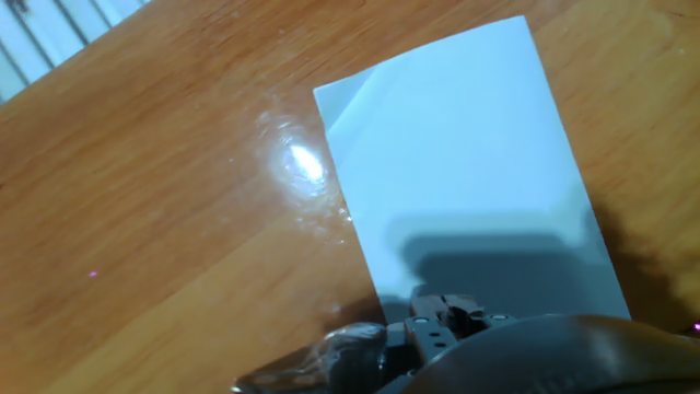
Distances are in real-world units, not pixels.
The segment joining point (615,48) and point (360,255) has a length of 0.22 metres.
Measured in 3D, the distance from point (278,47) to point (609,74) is 0.22 metres.
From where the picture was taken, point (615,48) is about 0.33 metres away.
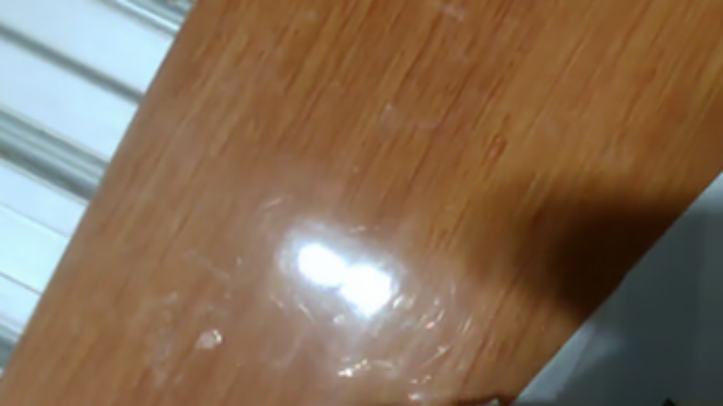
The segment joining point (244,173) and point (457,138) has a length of 0.05 metres.
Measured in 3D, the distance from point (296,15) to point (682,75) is 0.09 metres.
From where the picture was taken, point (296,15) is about 0.23 metres away.
